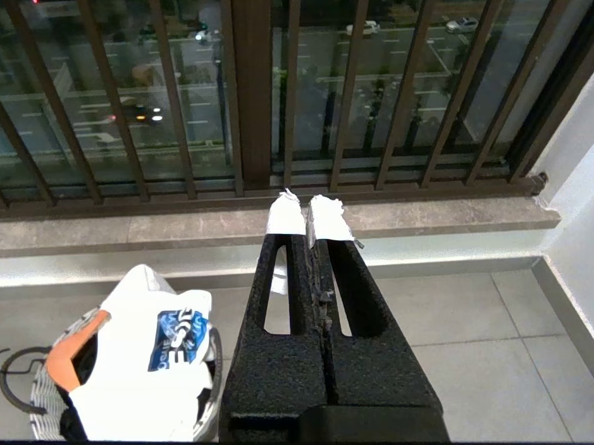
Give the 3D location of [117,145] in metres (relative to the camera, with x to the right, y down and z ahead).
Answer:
(-0.438, -0.191, 0.984)

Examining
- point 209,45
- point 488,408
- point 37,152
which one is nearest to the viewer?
point 209,45

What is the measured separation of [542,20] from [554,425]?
971 millimetres

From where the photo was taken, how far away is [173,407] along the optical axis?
0.725 metres

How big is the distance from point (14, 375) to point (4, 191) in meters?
0.512

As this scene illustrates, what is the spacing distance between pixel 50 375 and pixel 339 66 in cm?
83.6

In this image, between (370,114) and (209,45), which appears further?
(370,114)

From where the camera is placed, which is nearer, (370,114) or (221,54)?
(221,54)

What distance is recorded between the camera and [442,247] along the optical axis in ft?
4.157

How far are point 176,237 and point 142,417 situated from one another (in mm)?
480

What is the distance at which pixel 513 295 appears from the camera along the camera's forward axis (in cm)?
132.2

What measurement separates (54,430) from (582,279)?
1348 millimetres

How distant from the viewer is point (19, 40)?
30.02 inches

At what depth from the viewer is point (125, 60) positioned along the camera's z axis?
2.721 ft

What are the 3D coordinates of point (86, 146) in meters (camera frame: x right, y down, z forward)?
(-0.510, -0.188, 0.974)

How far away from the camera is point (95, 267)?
1176 millimetres

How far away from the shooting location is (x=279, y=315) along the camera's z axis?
4.233ft

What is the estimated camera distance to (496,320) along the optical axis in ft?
4.142

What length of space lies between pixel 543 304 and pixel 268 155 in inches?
37.83

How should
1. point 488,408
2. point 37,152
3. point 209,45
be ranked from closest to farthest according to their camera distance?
point 209,45 < point 37,152 < point 488,408

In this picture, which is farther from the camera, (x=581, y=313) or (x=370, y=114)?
(x=581, y=313)

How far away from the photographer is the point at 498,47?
89.9 cm

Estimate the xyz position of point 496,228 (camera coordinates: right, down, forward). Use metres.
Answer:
(0.541, 0.014, 1.156)
